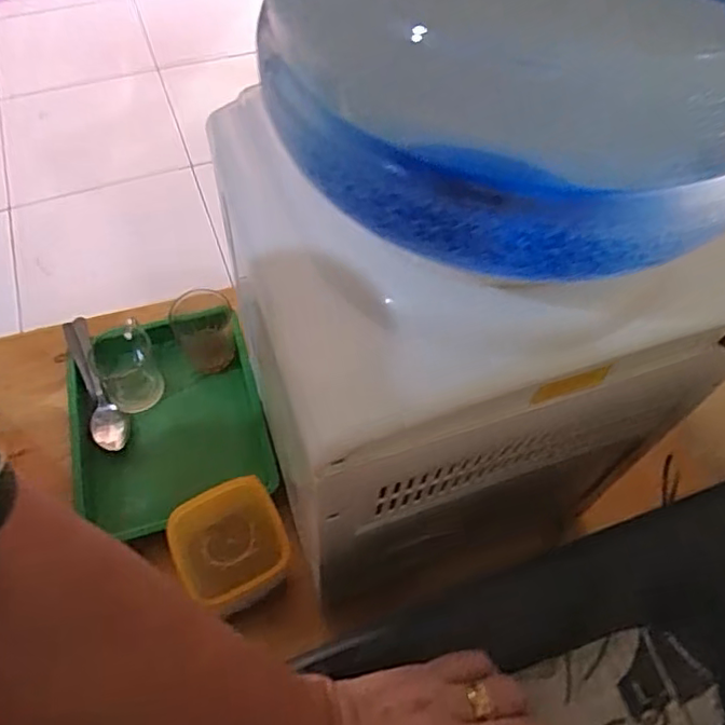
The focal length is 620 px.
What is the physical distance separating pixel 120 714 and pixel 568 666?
22.9 cm

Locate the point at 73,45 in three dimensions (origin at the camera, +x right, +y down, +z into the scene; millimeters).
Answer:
(-736, -807, 1484)

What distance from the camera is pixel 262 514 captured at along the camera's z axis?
23.36 inches

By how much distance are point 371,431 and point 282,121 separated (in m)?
0.156

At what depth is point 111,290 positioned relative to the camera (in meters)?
1.238

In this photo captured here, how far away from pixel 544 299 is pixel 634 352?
2.32 inches

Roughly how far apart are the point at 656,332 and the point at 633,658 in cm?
17.5

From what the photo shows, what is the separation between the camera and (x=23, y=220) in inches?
47.35

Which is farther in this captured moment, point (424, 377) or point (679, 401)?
point (679, 401)

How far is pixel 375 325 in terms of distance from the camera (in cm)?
33.9

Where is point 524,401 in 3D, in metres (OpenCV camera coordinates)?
(0.088, 0.019, 0.343)

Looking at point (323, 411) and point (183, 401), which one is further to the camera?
point (183, 401)

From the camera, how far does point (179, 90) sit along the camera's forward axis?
167.5cm

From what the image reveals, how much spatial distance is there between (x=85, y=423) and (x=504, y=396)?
560 millimetres

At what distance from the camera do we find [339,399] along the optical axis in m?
0.329

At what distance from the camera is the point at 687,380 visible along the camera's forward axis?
41.1 cm

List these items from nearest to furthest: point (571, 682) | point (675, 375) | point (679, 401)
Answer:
point (571, 682), point (675, 375), point (679, 401)

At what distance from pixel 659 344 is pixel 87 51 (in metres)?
1.623

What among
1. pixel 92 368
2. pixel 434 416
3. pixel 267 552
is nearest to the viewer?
pixel 434 416

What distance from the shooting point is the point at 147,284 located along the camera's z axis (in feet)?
4.092

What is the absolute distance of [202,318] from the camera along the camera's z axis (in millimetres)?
764

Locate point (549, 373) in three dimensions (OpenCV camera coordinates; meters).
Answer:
(0.098, 0.004, 0.331)

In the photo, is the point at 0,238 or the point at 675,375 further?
the point at 0,238
